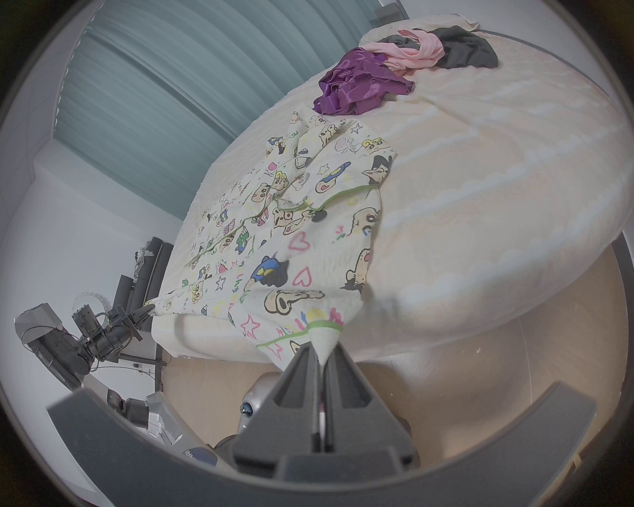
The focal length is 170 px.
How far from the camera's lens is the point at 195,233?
58.9 centimetres

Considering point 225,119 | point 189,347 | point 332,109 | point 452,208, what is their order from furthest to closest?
point 225,119 > point 189,347 > point 332,109 > point 452,208

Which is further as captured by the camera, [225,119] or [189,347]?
[225,119]

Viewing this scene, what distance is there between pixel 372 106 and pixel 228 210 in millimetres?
423

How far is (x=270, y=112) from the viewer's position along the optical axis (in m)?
0.853

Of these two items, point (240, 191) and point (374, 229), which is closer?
point (374, 229)

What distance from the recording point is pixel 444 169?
0.469 ft

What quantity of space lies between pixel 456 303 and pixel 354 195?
0.473 feet

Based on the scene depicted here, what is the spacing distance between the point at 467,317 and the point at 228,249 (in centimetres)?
37.2

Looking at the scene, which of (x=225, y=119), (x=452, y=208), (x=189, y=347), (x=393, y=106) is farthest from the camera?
(x=225, y=119)

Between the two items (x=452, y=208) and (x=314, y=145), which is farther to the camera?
(x=314, y=145)

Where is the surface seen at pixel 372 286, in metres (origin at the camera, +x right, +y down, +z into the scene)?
(0.049, 0.029, 0.143)

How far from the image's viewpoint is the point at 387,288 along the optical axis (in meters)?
0.138

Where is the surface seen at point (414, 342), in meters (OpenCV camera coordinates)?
(0.095, 0.086, 0.140)

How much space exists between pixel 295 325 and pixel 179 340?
49.6cm

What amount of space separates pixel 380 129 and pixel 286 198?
7.58 inches

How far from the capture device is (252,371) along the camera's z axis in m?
0.717

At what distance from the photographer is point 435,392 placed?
33.0 cm

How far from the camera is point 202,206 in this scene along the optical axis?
0.709m

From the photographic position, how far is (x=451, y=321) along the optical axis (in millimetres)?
116

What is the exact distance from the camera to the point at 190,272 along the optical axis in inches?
16.30

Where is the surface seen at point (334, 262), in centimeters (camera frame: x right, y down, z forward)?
(1.6, 0.8, 15.5)

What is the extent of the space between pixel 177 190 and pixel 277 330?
247.0 cm
